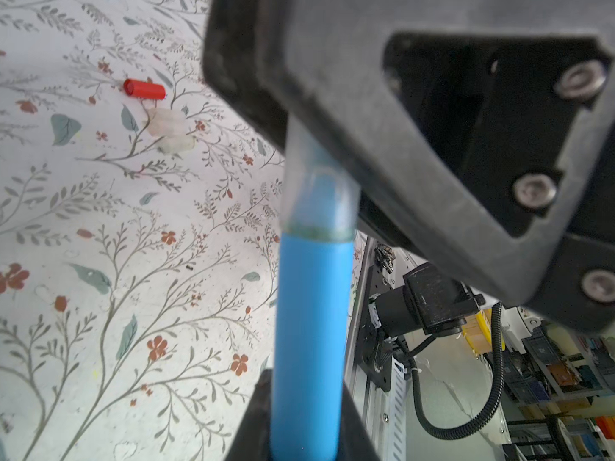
Q: How far away does the red cap at column 144, row 88 sit from the point where this was shot (centimeters)? Tell me briefly.
A: 29.3 centimetres from the camera.
Q: Is the surface at column 195, row 3 less than 29 centimetres out from the lens? Return a boolean.
A: False
Q: Can you estimate how far the surface at column 552, row 215 is from the surface at column 115, row 256 (centimeters)? Tell me briefly.
A: Roughly 25.3 centimetres in a straight line.
Q: Between the surface at column 142, row 106 and the surface at column 64, row 290, which is nearer the lens? Answer in a sentence.
A: I'd say the surface at column 64, row 290.
Q: Is the distance from the camera to the surface at column 529, row 231 smaller than the distance from the camera to the surface at column 72, row 383? Return a boolean.
A: True
